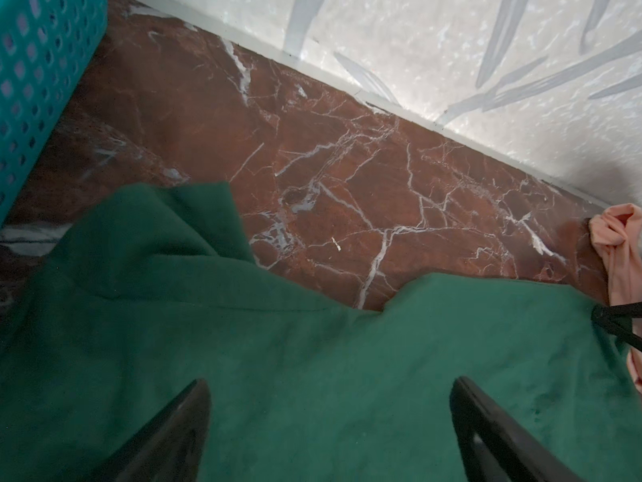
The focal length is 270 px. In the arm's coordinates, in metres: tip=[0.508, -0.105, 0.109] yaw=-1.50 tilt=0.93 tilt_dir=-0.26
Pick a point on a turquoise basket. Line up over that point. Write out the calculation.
Turquoise basket: pixel (21, 45)
Spot straight below the gripper: (270, 379)
Error right in the picture ~ -0.136 m
Error up in the picture ~ 0.133 m
Picture right, in the arm's axes = (cos(yaw), sin(yaw)) = (cos(-1.50), sin(-1.50)) = (0.071, -0.997)
Picture up, in the arm's axes = (-sin(yaw), cos(yaw)) = (0.997, 0.071)
Move = error right * picture right + error up * picture up = -0.136 * (0.071, -0.997) + 0.133 * (0.997, 0.071) = (0.123, 0.145) m
Target = tip + move = (0.508, -0.105) + (0.123, 0.145) = (0.631, 0.040) m
Distance to move = sqrt(0.123**2 + 0.145**2) = 0.190 m
Lined up before the move (within 0.02 m)? 0.190 >= 0.02, so no
